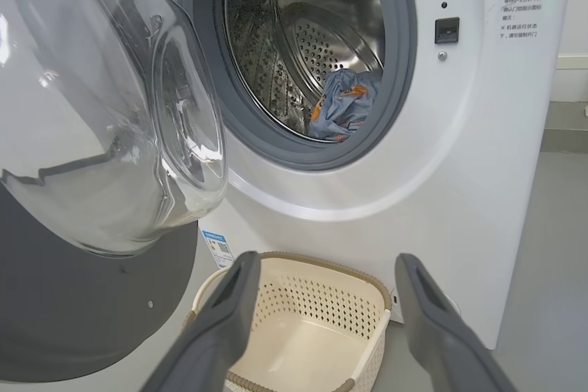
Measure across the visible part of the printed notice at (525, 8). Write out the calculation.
Physical size: about 3.0 cm
Endpoints: (501, 6), (541, 10)
Size in pixels = sqrt((541 - 501)^2 + (10 - 6)^2) = 40 px
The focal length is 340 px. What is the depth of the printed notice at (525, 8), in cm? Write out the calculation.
Depth = focal length * physical size / size in pixels = 340 * 3.0 / 40 = 25.5 cm
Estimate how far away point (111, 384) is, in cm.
58.1
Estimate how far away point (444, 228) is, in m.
0.42
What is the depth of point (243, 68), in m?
0.54
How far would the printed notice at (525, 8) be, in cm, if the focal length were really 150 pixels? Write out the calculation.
Depth = focal length * physical size / size in pixels = 150 * 3.0 / 40 = 11.2 cm
